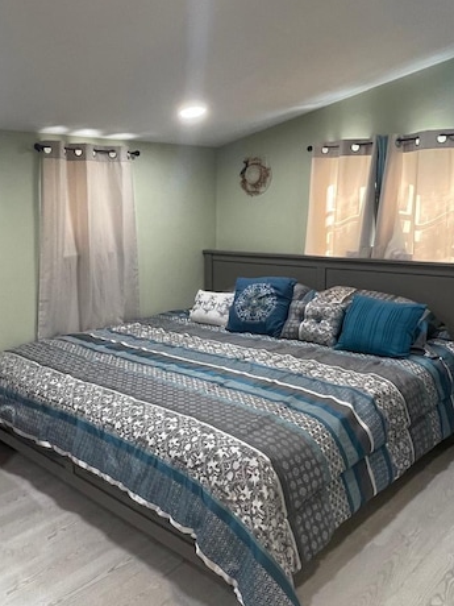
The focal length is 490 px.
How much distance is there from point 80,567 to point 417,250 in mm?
2829

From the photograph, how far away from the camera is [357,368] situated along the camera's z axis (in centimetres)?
274

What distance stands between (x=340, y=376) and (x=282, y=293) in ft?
3.69

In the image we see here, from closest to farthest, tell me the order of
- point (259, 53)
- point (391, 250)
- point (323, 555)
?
1. point (323, 555)
2. point (259, 53)
3. point (391, 250)

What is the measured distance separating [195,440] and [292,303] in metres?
1.91

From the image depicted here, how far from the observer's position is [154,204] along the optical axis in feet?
13.1

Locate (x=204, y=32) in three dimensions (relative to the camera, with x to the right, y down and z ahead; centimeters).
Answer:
(-11, -117, 216)

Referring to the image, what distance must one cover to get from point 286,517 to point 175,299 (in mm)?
2843

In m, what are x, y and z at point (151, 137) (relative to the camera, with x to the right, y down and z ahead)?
(-0.60, -1.27, 3.74)

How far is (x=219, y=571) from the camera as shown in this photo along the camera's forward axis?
64.4 inches

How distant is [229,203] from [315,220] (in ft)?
3.10

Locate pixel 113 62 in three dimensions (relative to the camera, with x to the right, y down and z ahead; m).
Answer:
(-0.55, -1.14, 2.28)

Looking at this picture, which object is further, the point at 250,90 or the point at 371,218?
the point at 371,218

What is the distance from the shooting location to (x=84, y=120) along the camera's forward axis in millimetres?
3015

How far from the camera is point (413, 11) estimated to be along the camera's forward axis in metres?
2.42

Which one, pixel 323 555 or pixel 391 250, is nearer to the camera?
pixel 323 555

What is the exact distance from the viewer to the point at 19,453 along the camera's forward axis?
9.17ft

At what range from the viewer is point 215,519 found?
1654 millimetres

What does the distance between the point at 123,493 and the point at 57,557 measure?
1.36 ft

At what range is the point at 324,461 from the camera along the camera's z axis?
1.91 meters

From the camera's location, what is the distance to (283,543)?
165 centimetres

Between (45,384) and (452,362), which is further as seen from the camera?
(452,362)

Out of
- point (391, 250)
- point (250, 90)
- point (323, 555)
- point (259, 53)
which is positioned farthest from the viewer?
point (391, 250)
